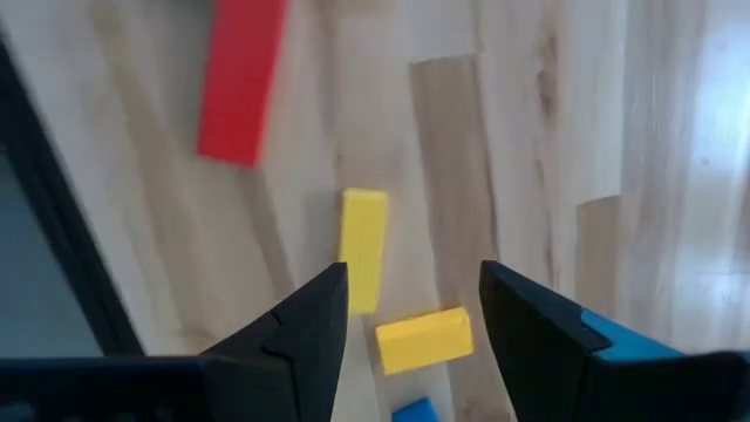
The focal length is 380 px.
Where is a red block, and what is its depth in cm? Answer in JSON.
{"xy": [249, 24], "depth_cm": 17.3}
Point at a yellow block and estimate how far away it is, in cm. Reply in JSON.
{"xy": [425, 340], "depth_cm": 24.3}
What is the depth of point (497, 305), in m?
0.092
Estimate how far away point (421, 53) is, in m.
0.203
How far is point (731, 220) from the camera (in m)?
0.275
